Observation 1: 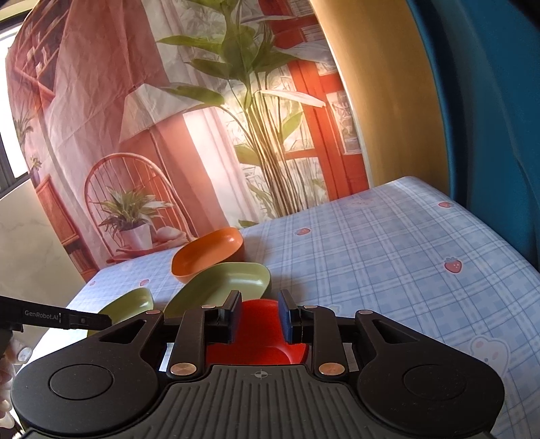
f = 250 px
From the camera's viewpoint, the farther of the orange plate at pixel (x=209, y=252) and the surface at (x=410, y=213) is the orange plate at pixel (x=209, y=252).
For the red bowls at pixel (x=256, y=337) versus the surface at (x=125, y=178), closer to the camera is the red bowls at pixel (x=256, y=337).
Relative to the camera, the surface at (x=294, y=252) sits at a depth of 43.2 cm.
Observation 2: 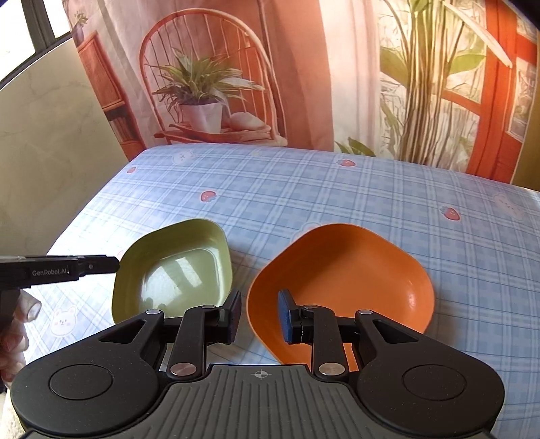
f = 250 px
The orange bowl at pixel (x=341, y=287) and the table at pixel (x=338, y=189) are 16.6 cm apart.
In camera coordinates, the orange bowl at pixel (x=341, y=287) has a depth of 24.6 cm.
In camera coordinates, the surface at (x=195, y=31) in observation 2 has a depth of 42.2 cm.
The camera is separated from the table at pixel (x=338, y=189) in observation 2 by 35.5 cm.
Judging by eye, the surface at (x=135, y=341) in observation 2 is 6.5 cm from the camera.
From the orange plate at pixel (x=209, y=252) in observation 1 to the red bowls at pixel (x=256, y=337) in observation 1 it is 33.8 cm.
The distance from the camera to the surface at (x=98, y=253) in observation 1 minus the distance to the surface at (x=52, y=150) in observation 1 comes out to 21.8 cm.
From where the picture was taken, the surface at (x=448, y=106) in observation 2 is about 31.1 cm away.
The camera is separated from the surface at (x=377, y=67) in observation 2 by 34.2 cm.
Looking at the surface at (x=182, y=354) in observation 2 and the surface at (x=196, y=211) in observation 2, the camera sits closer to the surface at (x=182, y=354) in observation 2.
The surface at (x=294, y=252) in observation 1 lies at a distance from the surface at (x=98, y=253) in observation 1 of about 91.2 cm.
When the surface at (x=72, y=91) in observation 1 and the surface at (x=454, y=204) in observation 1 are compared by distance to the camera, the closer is the surface at (x=454, y=204) in observation 1.
